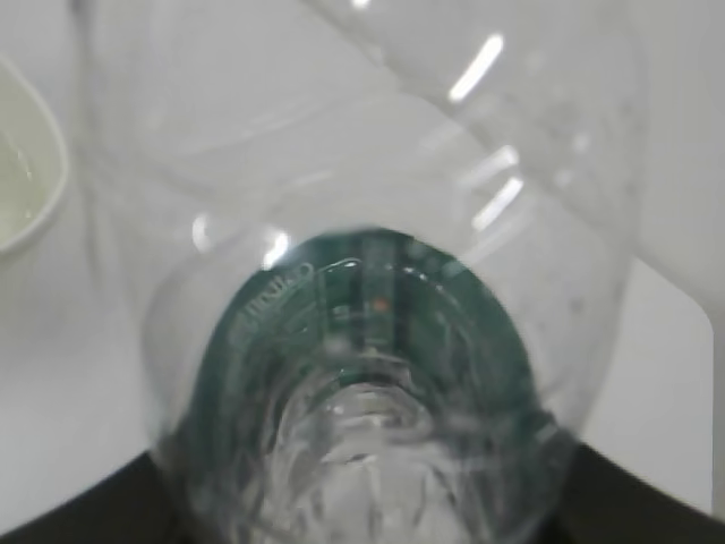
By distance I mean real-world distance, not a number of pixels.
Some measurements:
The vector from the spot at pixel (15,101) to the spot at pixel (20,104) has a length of 0.004 m.
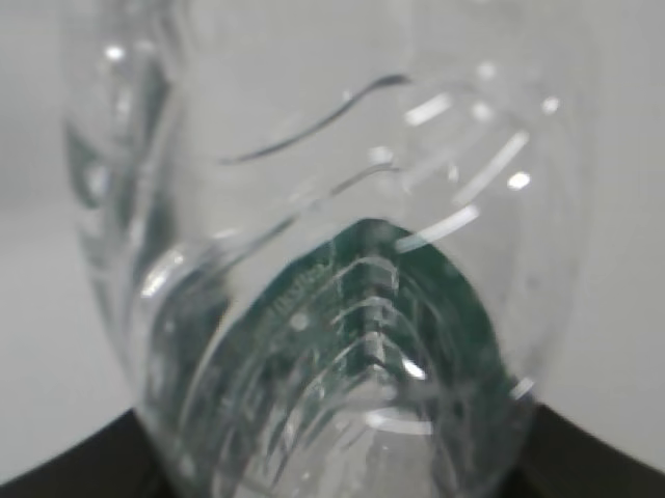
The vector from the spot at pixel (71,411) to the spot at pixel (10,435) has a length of 0.040 m.
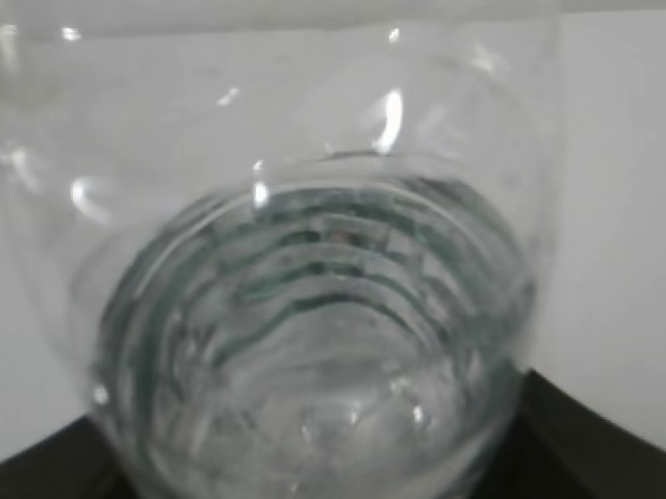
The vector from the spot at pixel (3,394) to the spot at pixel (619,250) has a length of 0.231 m.
